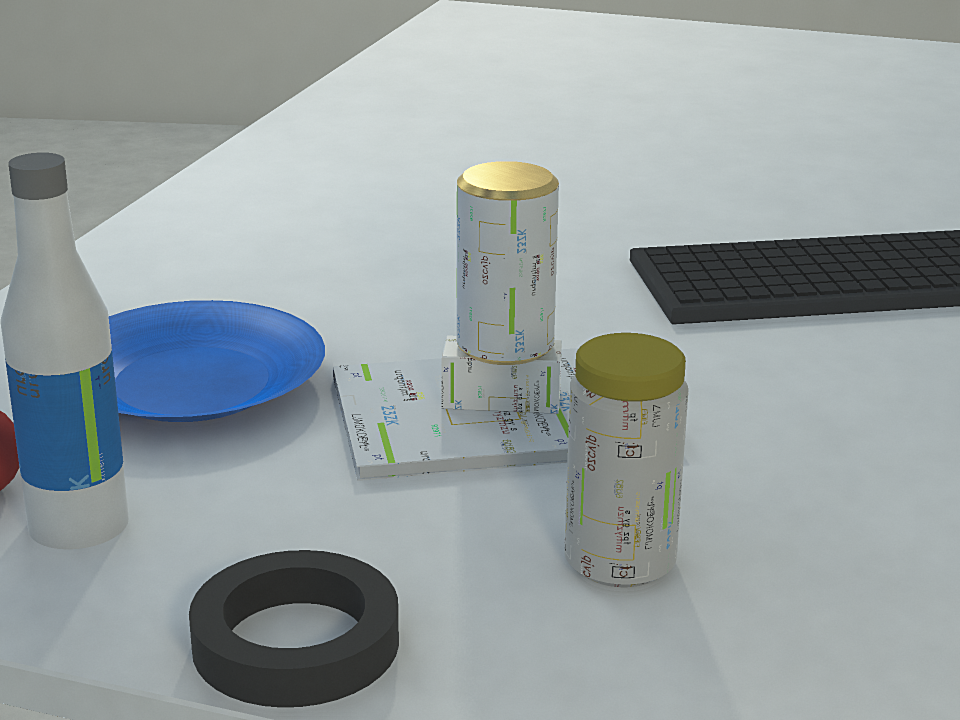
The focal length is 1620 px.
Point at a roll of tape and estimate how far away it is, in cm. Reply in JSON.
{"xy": [302, 666], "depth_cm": 82.1}
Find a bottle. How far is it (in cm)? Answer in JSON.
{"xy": [60, 371], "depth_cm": 91.3}
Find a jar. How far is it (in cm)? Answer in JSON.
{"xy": [625, 458], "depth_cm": 88.7}
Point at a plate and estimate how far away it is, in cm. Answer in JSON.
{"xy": [208, 358], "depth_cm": 119.0}
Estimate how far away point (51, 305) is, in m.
0.90
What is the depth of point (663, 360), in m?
0.89
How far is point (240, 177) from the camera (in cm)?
156.1
